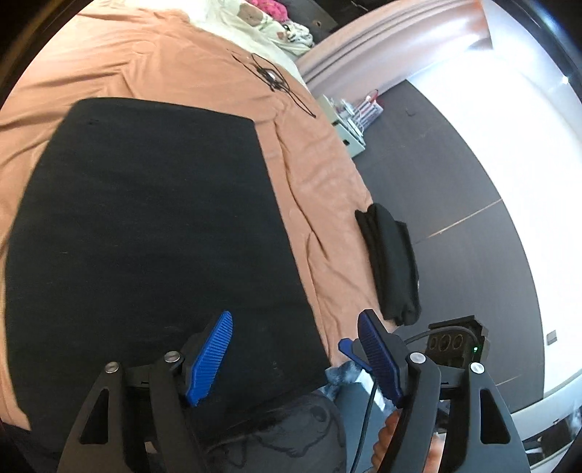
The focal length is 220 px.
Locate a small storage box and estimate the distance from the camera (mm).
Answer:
[349,124], 1369 mm

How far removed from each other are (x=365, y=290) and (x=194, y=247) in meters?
0.378

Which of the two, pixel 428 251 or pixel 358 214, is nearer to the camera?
pixel 358 214

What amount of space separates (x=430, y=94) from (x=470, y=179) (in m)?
0.760

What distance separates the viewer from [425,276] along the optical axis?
1232 mm

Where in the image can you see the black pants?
(393, 267)

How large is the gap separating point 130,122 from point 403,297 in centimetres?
60.8

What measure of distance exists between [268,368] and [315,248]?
0.237 m

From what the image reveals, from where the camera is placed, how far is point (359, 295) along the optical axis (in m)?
0.439

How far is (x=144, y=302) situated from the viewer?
135 mm

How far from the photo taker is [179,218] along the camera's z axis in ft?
0.597

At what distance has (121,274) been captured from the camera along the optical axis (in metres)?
0.128

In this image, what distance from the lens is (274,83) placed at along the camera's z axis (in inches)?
21.83

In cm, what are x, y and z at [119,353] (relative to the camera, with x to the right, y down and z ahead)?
(-11.7, 7.0, 10.6)

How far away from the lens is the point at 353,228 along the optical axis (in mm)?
529

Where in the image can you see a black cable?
(273,78)

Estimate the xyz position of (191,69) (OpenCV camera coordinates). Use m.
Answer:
(-0.197, -0.356, 0.300)

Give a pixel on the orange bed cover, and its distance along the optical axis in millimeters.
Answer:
(320,189), 473 millimeters

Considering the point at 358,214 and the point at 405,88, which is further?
the point at 405,88

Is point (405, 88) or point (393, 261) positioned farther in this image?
point (405, 88)

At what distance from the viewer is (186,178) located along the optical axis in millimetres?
199
